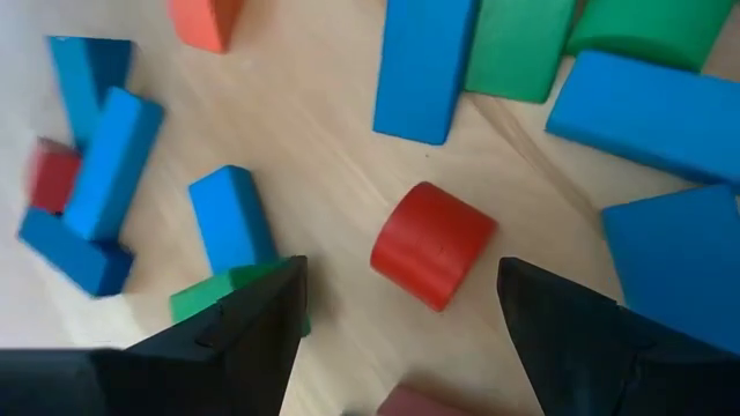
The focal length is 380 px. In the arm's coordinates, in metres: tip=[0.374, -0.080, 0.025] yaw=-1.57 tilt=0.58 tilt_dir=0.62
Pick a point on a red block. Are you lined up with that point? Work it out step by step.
Red block: pixel (437, 231)
Going straight down, the gripper lands at: (416, 275)
Gap right in the picture ≈ 0.007 m
Gap up in the picture ≈ 0.014 m
Picture right, in the arm's axes = (cos(yaw), sin(yaw)) = (cos(-1.57), sin(-1.57)) = (0.001, -1.000)
Picture up, in the arm's axes = (-sin(yaw), cos(yaw)) = (1.000, 0.001)
Move = gap right × picture right + gap up × picture up = 0.007 × (0.001, -1.000) + 0.014 × (1.000, 0.001) = (0.014, -0.007) m
Target = tip + move = (0.374, -0.080) + (0.014, -0.007) = (0.388, -0.087) m
Distance to move = √(0.014² + (-0.007)²) = 0.016 m
Lined up (within 0.02 m)? 0.016 < 0.02, so yes
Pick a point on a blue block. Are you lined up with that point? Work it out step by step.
Blue block: pixel (428, 36)
Going straight down, the gripper lands at: (416, 275)
Gap right in the picture ≈ 0.006 m
Gap up in the picture ≈ 0.080 m
Picture right, in the arm's axes = (cos(yaw), sin(yaw)) = (cos(-1.57), sin(-1.57)) = (0.001, -1.000)
Picture up, in the arm's axes = (-sin(yaw), cos(yaw)) = (1.000, 0.001)
Move = gap right × picture right + gap up × picture up = 0.006 × (0.001, -1.000) + 0.080 × (1.000, 0.001) = (0.080, -0.006) m
Target = tip + move = (0.374, -0.080) + (0.080, -0.006) = (0.454, -0.086) m
Distance to move = √(0.080² + (-0.006)²) = 0.080 m
Lined up (within 0.02 m)? 0.080 ≥ 0.02, so no
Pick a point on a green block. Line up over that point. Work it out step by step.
Green block: pixel (523, 27)
Going straight down, the gripper lands at: (416, 275)
Gap right in the picture ≈ 0.036 m
Gap up in the picture ≈ 0.080 m
Picture right, in the arm's axes = (cos(yaw), sin(yaw)) = (cos(-1.57), sin(-1.57)) = (0.001, -1.000)
Picture up, in the arm's axes = (-sin(yaw), cos(yaw)) = (1.000, 0.001)
Move = gap right × picture right + gap up × picture up = 0.036 × (0.001, -1.000) + 0.080 × (1.000, 0.001) = (0.080, -0.036) m
Target = tip + move = (0.374, -0.080) + (0.080, -0.036) = (0.454, -0.116) m
Distance to move = √(0.080² + (-0.036)²) = 0.088 m
Lined up already (within 0.02 m)? 0.088 ≥ 0.02, so no
